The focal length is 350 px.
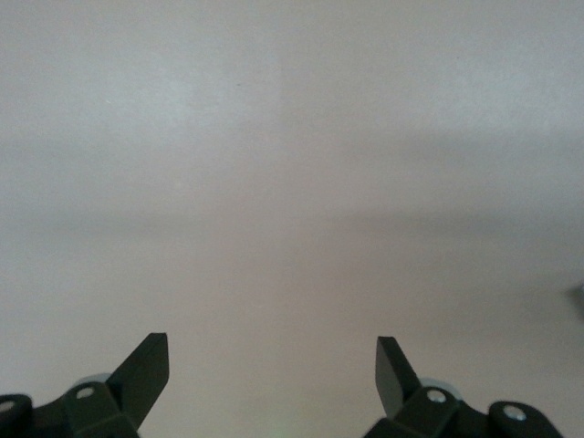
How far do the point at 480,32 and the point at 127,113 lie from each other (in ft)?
1.464

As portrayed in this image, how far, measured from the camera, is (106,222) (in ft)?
1.641

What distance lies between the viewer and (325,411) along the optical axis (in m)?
0.568

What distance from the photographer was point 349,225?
19.01 inches

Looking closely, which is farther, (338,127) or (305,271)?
(305,271)

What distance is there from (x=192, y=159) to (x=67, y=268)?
0.260 metres

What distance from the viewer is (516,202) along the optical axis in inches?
18.21

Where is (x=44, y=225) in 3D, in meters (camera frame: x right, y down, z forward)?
(-0.362, 0.004, 0.506)

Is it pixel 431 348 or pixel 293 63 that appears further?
pixel 431 348

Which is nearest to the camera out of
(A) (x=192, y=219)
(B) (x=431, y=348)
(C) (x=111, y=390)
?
(C) (x=111, y=390)

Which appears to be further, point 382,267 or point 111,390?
point 382,267

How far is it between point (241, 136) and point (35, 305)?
41.9 cm

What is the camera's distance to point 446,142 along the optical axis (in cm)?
44.7

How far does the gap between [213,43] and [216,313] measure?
370 millimetres

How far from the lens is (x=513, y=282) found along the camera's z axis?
1.616 feet

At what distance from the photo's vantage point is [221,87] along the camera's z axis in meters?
0.443

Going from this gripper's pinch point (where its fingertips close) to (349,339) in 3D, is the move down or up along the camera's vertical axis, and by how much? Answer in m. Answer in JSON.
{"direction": "down", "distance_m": 0.114}

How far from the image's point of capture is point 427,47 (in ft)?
1.373

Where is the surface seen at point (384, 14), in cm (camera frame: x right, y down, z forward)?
(10.5, -24.5, 41.1)

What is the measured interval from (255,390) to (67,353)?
310 millimetres

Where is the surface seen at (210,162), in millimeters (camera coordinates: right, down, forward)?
(-112, -80, 470)

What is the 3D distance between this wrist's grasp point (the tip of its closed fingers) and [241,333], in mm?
394

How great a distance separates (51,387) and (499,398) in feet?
2.373

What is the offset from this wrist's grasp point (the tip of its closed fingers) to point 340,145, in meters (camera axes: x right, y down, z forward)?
(0.069, -0.162, 0.291)

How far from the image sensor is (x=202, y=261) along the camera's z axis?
509mm

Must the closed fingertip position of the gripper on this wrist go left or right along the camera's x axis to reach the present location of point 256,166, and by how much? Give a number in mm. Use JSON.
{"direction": "left", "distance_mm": 40}

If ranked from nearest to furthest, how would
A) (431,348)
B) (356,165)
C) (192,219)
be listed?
(356,165), (192,219), (431,348)
